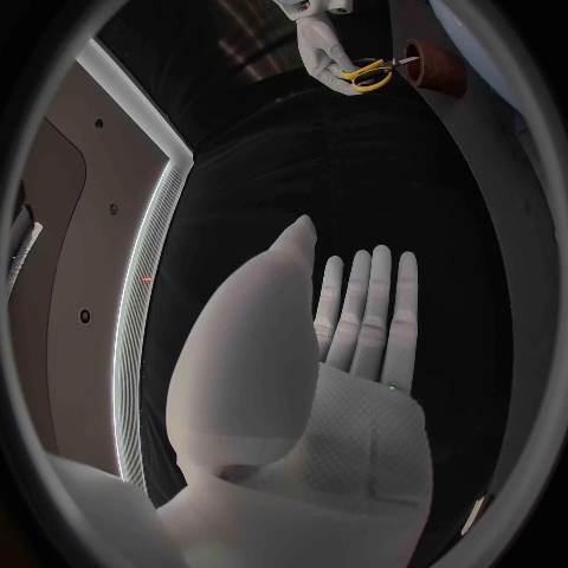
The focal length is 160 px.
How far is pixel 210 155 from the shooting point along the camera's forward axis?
3.745 ft

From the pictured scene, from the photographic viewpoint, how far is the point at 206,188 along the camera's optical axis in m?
1.009

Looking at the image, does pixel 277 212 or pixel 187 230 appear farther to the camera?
pixel 187 230

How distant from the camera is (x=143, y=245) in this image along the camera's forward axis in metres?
0.928

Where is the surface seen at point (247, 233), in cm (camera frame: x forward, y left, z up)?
(73.1, 17.6, 19.3)

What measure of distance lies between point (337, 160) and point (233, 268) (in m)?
0.631

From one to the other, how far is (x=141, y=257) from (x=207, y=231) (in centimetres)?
62.9

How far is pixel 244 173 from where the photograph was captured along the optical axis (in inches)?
34.24

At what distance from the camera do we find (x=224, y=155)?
1.037 m

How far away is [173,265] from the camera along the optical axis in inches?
36.95

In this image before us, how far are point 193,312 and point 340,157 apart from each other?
94.8 centimetres

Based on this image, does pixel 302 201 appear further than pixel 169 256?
No

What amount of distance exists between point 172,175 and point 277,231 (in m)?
1.193

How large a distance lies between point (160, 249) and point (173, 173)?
55.9 centimetres

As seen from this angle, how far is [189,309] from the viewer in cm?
76.6

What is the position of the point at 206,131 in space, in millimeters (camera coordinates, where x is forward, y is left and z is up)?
(1064, 688, 1071)

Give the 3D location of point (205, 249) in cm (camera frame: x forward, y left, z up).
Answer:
(83.5, 45.1, 16.2)

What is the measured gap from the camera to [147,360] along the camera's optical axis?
83.9 centimetres

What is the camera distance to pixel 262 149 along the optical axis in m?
0.869

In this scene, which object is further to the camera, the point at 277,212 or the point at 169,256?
the point at 169,256

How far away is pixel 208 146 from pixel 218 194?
0.663 metres
